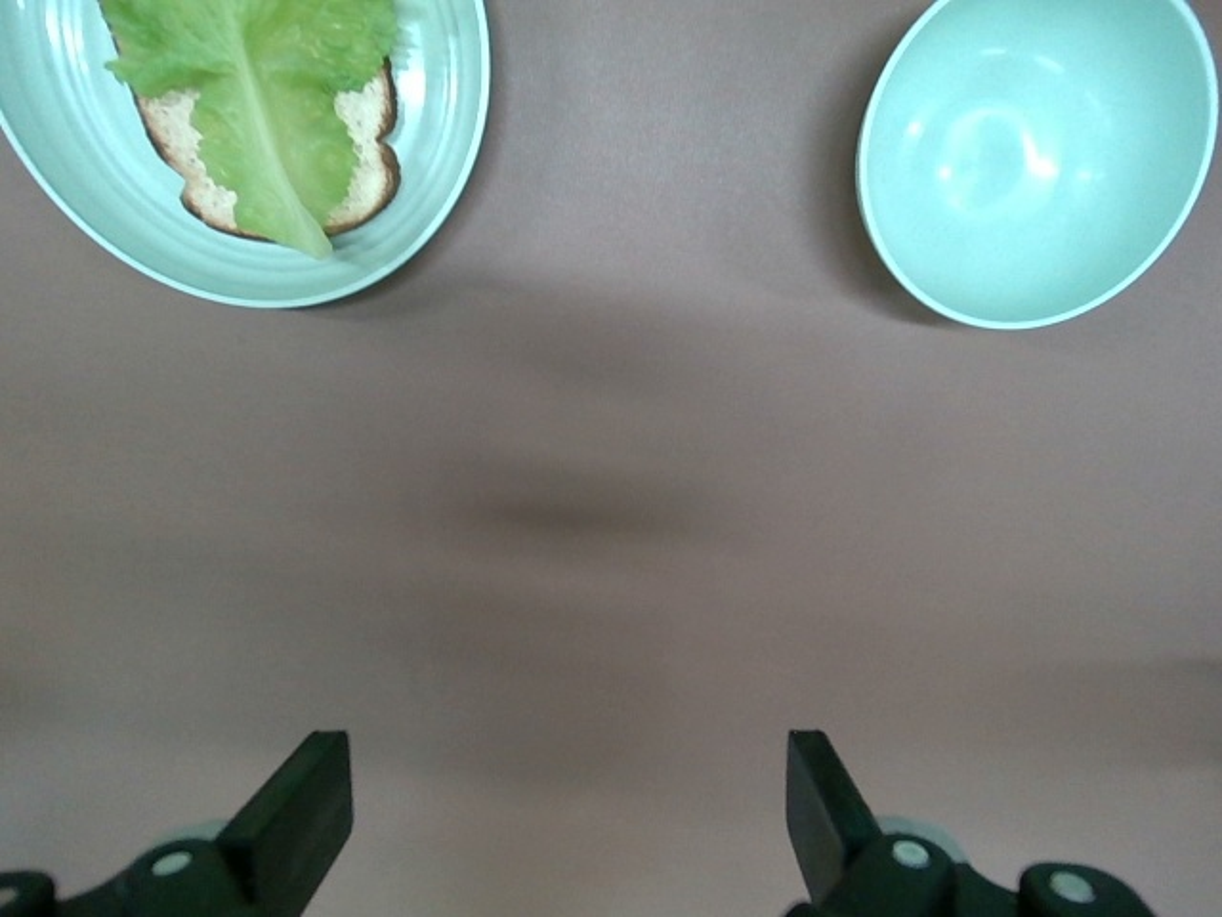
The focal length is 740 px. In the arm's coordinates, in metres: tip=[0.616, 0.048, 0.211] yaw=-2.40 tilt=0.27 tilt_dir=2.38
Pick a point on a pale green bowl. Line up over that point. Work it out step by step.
Pale green bowl: at (1037, 148)
Going straight down, the gripper lands at: (586, 439)
Error right in the picture ≈ 0.199 m
Error up in the picture ≈ 0.130 m
Picture right, in the arm's axes = (cos(yaw), sin(yaw)) = (cos(-2.40), sin(-2.40)) = (-0.737, -0.675)
Picture up, in the arm's axes = (-sin(yaw), cos(yaw)) = (0.675, -0.737)
Move = error right * picture right + error up * picture up = 0.199 * (-0.737, -0.675) + 0.130 * (0.675, -0.737) = (-0.059, -0.230) m
New position = tip + move = (0.616, 0.048) + (-0.059, -0.230) = (0.557, -0.182) m
Distance to move = sqrt((-0.059)^2 + (-0.230)^2) = 0.237 m
Lined up before the move (within 0.02 m)? 0.237 >= 0.02, so no
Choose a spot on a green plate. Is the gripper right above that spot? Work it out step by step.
Green plate: at (69, 119)
Going straight down, the gripper lands at: (586, 439)
Error right in the picture ≈ -0.207 m
Error up in the picture ≈ 0.148 m
Picture right, in the arm's axes = (cos(yaw), sin(yaw)) = (cos(-2.40), sin(-2.40)) = (-0.737, -0.675)
Picture up, in the arm's axes = (-sin(yaw), cos(yaw)) = (0.675, -0.737)
Move = error right * picture right + error up * picture up = -0.207 * (-0.737, -0.675) + 0.148 * (0.675, -0.737) = (0.252, 0.031) m
New position = tip + move = (0.616, 0.048) + (0.252, 0.031) = (0.868, 0.079) m
Distance to move = sqrt(0.252^2 + 0.031^2) = 0.254 m
Lined up (within 0.02 m)? 0.254 >= 0.02, so no
